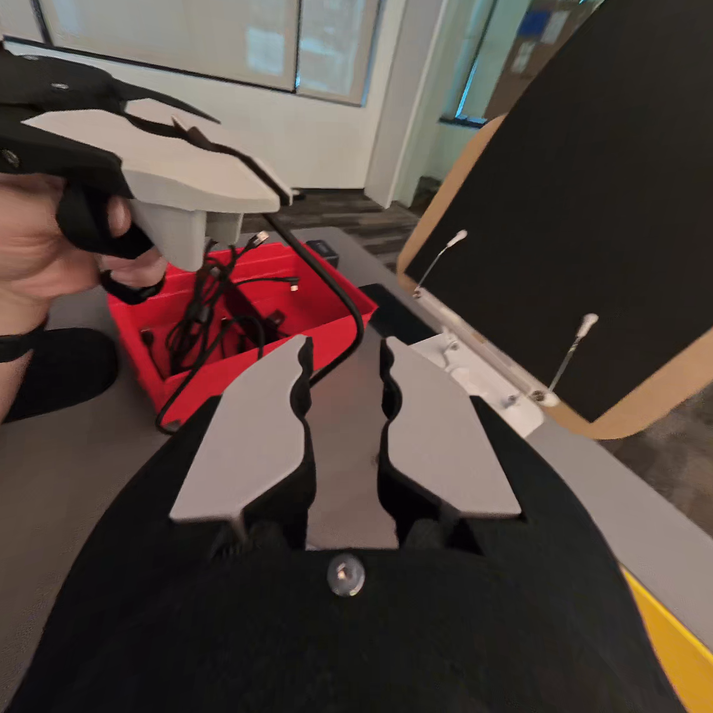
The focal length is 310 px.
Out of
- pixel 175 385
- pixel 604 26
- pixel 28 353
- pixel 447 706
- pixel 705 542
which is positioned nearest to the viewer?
pixel 447 706

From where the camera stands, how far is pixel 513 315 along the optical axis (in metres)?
0.359

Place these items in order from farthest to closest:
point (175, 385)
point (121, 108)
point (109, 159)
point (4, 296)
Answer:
point (175, 385) > point (4, 296) > point (121, 108) > point (109, 159)

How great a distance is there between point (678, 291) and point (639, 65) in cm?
22.8

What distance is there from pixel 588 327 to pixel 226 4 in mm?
3058

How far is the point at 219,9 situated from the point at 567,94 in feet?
9.342

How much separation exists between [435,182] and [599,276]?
13.823 feet

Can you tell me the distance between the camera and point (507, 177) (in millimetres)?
367

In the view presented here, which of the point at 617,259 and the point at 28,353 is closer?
the point at 28,353

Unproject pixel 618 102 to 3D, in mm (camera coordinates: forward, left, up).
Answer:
(314, -258, 251)

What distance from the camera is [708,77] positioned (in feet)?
0.923

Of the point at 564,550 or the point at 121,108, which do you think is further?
the point at 121,108

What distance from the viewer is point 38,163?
0.357 ft

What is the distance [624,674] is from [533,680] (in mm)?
15

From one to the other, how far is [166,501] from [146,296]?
0.192 meters

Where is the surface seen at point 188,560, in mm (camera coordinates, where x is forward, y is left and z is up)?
(55, 30, -36)

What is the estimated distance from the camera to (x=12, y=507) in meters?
0.275

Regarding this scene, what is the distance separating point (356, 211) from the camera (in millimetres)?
3095

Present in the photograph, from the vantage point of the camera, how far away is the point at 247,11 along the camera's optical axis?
2111 mm

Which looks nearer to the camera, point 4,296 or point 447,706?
point 447,706

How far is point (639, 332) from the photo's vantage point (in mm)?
294

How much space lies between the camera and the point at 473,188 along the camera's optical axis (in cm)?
39.0

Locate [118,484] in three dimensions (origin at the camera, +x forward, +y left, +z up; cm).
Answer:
(30.7, 23.8, -12.7)
